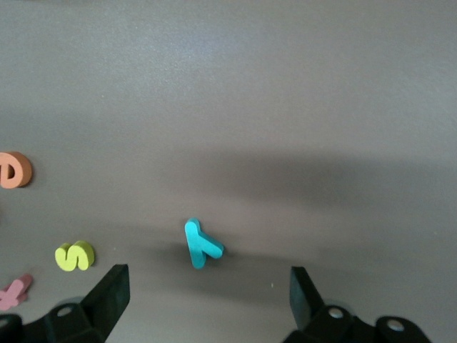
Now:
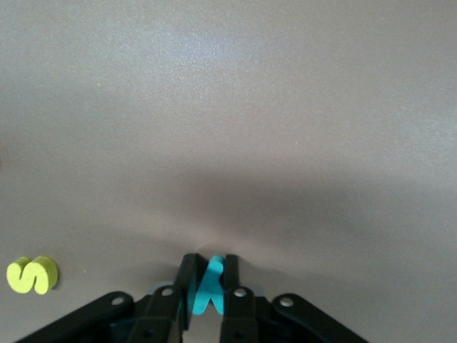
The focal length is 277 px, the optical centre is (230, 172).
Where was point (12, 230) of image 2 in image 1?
[53, 223]
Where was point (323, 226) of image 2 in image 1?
[300, 185]
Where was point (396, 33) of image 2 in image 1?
[336, 15]
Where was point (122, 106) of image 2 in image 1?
[123, 110]
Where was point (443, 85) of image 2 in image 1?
[382, 53]
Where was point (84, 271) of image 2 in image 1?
[114, 248]
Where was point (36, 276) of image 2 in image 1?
[77, 256]
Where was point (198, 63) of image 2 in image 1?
[178, 67]
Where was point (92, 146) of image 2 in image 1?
[105, 147]
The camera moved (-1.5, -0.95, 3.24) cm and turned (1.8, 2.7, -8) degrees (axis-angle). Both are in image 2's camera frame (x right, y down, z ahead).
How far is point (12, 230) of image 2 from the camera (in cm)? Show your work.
Match in image 1: (53, 223)
Lens distortion: small
With the camera's turn undone = (53, 223) rotated by (-1.8, -2.7, 8) degrees = (27, 207)
Parallax in y = 207 - 230 = -23 px
Pixels from centre = 207 - 172 = 35 px
Depth = (focal length · move down - pixels from centre · move ahead) / parallax = (277 · (-0.95) - 35 · 3.24) / (-23) = (-263.15 - 113.4) / (-23) = -376.55 / (-23) = 16.4 cm
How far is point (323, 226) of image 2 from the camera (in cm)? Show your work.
Match in image 1: (300, 185)
Lens distortion: small
With the camera's turn undone = (300, 185) rotated by (-1.8, -2.7, 8) degrees = (283, 202)
Parallax in x = 283 - 323 = -40 px
Pixels from centre = 283 - 230 = 53 px
Depth = (focal length · move right - pixels from centre · move ahead) / parallax = (277 · (-1.5) - 53 · 3.24) / (-40) = (-415.5 - 171.72) / (-40) = -587.22 / (-40) = 14.7 cm
